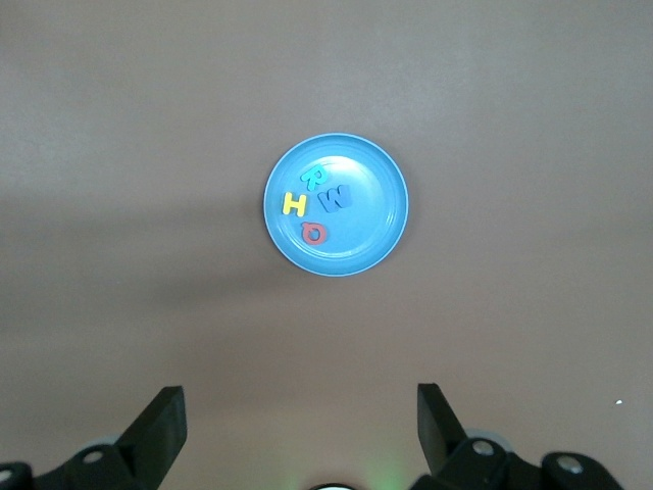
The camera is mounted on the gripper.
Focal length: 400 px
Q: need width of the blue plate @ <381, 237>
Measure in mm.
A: about 198 mm
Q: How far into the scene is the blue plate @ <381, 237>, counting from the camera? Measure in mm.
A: about 559 mm
